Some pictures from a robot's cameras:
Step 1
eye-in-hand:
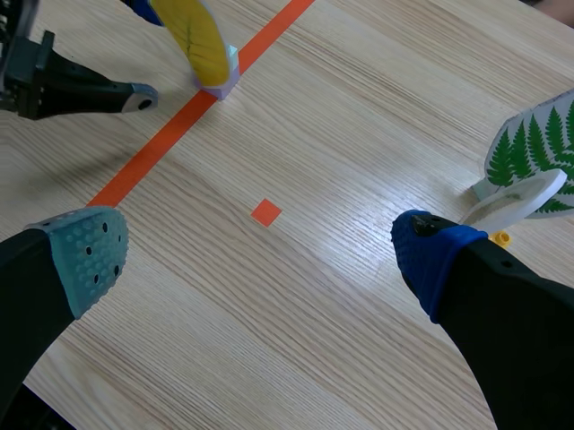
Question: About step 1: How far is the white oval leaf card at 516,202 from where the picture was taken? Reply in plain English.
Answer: 8.7 inches, roughly.

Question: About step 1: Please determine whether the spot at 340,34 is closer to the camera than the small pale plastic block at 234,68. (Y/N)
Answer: N

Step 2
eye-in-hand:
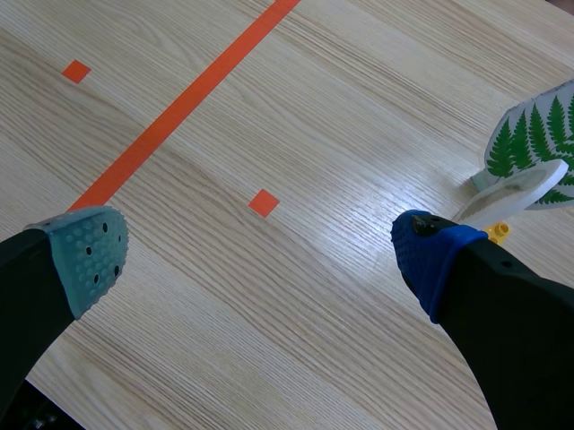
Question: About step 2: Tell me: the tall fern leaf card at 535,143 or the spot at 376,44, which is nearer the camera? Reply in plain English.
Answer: The tall fern leaf card at 535,143, I think.

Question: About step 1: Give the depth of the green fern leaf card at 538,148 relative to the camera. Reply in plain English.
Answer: The green fern leaf card at 538,148 sits about 10.2 inches away.

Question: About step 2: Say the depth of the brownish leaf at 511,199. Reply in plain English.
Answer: It's 8.4 inches away.

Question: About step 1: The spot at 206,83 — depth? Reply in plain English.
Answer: Maybe 12.5 inches.

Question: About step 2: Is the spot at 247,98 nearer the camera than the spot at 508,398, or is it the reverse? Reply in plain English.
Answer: Should be the spot at 508,398.

